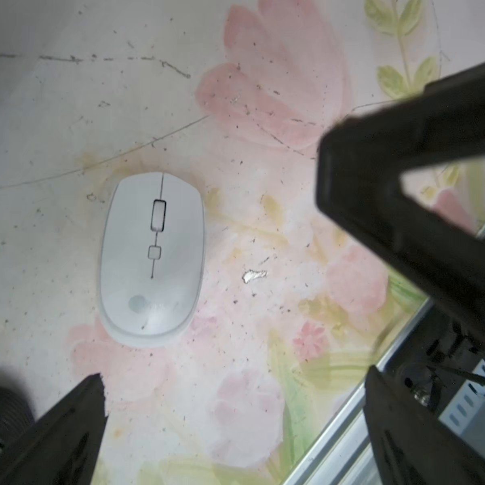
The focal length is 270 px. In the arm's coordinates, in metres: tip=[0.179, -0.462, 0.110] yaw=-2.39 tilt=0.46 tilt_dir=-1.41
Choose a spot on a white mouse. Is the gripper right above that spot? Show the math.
White mouse: pixel (152, 256)
Going straight down, the gripper lands at: (199, 301)
Error right in the image ≈ -0.028 m
Error up in the image ≈ 0.036 m
Image right, in the arm's axes = (cos(yaw), sin(yaw)) = (cos(-2.39), sin(-2.39)) = (-0.731, -0.683)
Image up, in the arm's axes = (-sin(yaw), cos(yaw)) = (0.683, -0.731)
Move = error right · image right + error up · image up = -0.028 · (-0.731, -0.683) + 0.036 · (0.683, -0.731) = (0.045, -0.007) m
Goal = tip + move = (0.179, -0.462) + (0.045, -0.007) = (0.224, -0.469) m
Length of the move = √(0.045² + (-0.007)²) = 0.046 m
Lined up (within 0.02 m)? 0.046 ≥ 0.02, so no
